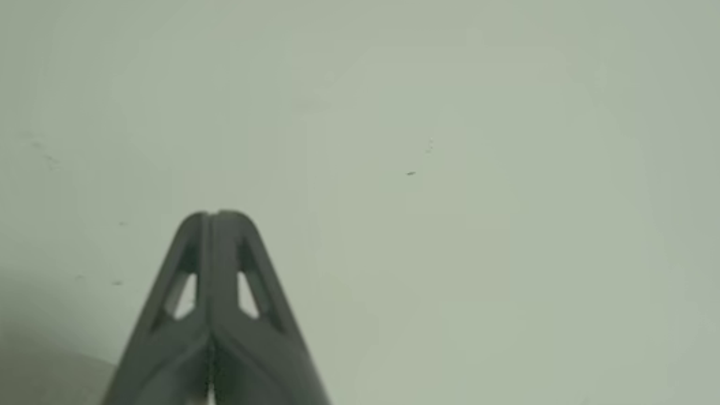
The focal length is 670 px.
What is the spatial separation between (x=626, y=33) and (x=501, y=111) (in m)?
0.124

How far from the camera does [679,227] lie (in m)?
0.768

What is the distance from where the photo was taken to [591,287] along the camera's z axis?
2.631 feet

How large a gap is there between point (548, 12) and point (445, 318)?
36.3cm

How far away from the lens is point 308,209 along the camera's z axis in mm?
715

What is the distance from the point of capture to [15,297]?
0.742m

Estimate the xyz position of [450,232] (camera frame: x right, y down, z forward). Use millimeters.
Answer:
(96, 33, 748)

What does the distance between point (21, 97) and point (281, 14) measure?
0.919 ft

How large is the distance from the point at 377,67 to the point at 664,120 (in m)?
0.284

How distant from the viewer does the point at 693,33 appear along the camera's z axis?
657mm

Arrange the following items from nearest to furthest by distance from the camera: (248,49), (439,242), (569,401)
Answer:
(248,49) < (439,242) < (569,401)

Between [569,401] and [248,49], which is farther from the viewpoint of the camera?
[569,401]

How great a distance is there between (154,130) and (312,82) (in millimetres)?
169

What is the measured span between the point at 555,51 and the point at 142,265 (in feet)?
1.596

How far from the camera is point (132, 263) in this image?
731mm

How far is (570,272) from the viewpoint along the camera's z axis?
788 mm

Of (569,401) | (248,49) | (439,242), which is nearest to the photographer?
(248,49)

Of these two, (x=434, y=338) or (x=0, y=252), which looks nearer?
(x=0, y=252)

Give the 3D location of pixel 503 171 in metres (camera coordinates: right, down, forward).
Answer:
(0.143, -0.032, 0.714)

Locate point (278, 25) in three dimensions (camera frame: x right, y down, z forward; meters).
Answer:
(-0.075, -0.166, 0.606)

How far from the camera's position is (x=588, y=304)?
81.4 centimetres

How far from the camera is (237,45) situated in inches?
24.11
